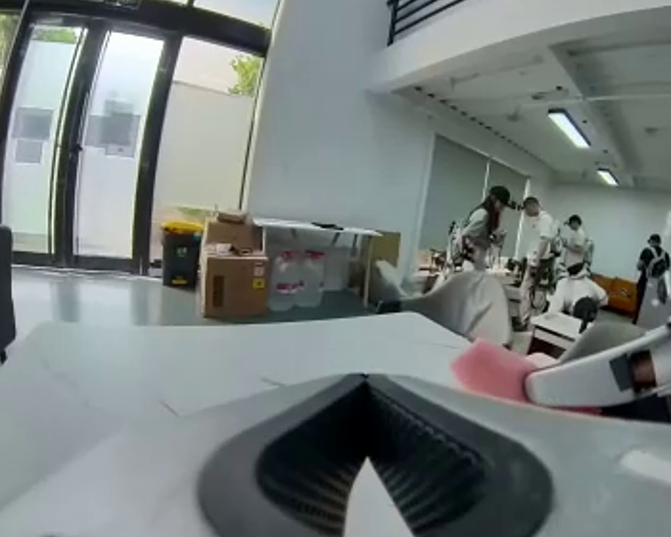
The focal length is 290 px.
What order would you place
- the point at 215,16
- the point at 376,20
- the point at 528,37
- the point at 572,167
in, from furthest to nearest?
the point at 572,167 > the point at 376,20 > the point at 215,16 > the point at 528,37

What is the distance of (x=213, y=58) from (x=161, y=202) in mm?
1449

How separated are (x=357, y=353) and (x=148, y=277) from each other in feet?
8.943

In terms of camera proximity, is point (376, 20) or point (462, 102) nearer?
point (376, 20)

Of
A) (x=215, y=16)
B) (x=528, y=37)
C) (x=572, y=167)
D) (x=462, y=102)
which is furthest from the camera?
(x=572, y=167)

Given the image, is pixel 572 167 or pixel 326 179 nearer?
pixel 326 179

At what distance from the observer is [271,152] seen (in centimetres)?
254.7

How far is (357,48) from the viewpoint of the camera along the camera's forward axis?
8.419ft

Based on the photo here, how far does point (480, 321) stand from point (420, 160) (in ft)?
9.302

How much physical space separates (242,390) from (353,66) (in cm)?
323.1

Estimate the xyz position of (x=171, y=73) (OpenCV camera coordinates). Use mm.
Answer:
(-1533, -1718, 2125)

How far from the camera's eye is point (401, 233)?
11.419 feet

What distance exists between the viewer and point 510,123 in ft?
10.683

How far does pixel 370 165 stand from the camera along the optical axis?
304.9cm

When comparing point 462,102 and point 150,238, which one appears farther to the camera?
point 462,102

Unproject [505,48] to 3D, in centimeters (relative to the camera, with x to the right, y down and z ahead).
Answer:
(118.7, -153.2, 150.1)

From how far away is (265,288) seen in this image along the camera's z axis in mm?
2152

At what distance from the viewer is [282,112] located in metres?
2.477

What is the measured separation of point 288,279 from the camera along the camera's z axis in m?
2.349

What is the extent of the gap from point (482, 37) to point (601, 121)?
6.376ft

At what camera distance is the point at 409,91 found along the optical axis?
2.934 metres

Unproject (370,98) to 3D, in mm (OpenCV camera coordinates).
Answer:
(368, -1841, 2812)

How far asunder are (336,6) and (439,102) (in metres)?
1.711
